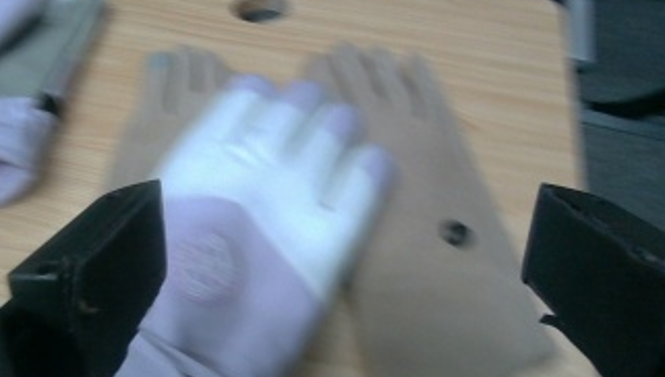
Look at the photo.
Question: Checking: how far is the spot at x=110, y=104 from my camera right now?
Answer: About 304 millimeters

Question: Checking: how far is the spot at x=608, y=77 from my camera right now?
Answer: About 1332 millimeters

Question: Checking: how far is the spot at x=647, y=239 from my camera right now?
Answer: About 73 millimeters

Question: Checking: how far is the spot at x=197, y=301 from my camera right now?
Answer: About 178 millimeters

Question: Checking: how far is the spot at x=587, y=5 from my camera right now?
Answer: About 1495 millimeters

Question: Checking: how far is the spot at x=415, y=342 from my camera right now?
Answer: About 200 millimeters

